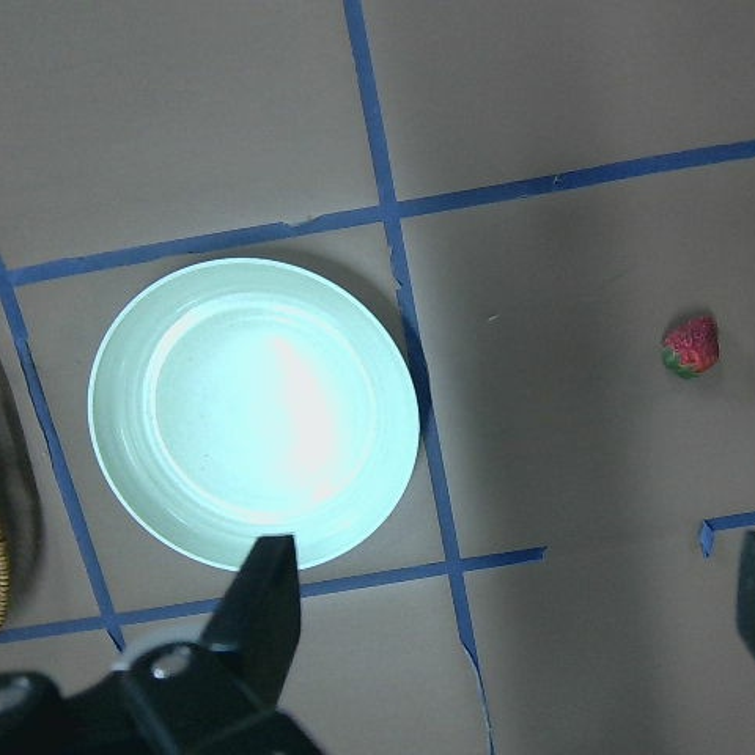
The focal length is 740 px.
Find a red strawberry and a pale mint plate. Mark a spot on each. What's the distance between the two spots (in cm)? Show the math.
Red strawberry: pixel (691, 349), depth ≈ 43.0 cm
Pale mint plate: pixel (254, 400), depth ≈ 45.7 cm
Difference across the image ≈ 26.4 cm
Depth difference = 45.7 - 43.0 = 2.7 cm
Total distance = √(difference across the image² + depth difference²) = √(26.4² + 2.7²) = 26.5 cm
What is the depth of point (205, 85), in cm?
41.3
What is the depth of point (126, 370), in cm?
44.0
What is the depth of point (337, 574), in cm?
49.5
